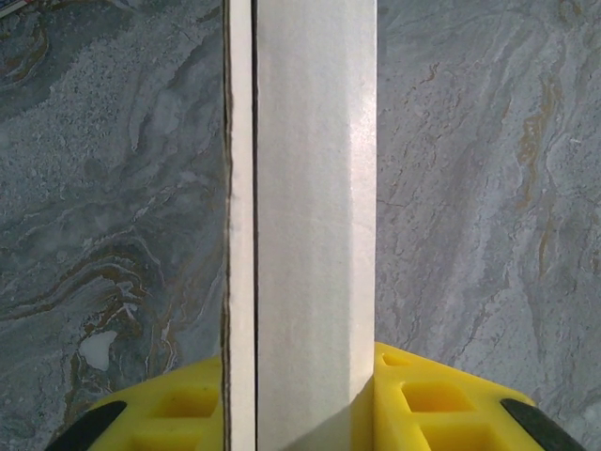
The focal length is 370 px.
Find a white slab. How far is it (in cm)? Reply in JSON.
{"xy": [315, 163], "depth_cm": 6.7}
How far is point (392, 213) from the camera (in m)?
0.204
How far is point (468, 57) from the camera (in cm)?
20.8
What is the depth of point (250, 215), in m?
0.064
